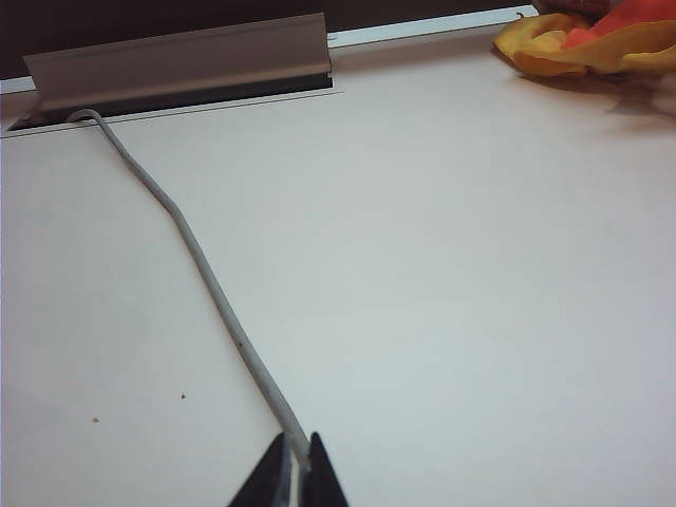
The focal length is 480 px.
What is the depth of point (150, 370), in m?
0.25
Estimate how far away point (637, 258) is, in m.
0.27
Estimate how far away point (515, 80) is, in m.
0.49
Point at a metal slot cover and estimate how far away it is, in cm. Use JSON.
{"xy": [179, 59], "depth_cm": 60.0}
